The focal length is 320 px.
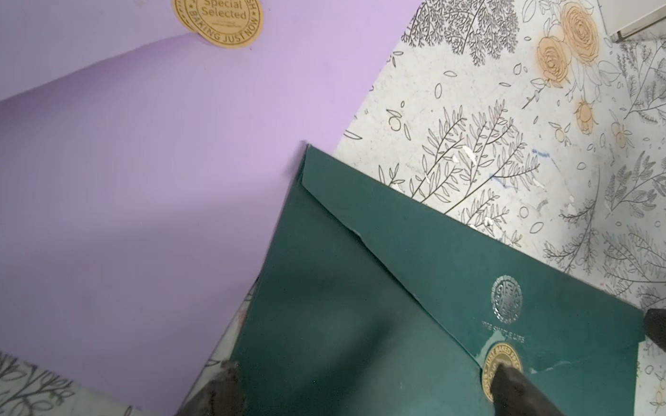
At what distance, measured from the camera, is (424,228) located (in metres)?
0.132

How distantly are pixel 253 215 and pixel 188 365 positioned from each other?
45 millimetres

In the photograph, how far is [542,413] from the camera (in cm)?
7.0

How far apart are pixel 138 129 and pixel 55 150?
2.0 centimetres

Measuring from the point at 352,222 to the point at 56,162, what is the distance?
0.087 m

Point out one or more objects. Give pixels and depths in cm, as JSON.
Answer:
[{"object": "gold sticker", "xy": [505, 355], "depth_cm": 14.0}]

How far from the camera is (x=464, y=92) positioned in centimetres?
14.9

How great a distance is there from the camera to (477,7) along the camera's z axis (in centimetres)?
15.8

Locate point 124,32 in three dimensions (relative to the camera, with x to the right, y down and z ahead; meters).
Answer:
(-0.061, -0.049, 0.101)

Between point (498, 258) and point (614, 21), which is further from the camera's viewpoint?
point (614, 21)

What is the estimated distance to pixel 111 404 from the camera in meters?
0.092

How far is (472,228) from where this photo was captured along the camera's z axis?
14.3cm

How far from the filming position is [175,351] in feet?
0.322

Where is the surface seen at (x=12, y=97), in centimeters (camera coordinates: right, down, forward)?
(-8.2, -2.7, 9.1)

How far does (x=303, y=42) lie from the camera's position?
0.121m

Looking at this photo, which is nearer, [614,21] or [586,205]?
[586,205]

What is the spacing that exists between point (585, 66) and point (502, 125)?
9.2 centimetres

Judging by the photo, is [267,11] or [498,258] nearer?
[267,11]
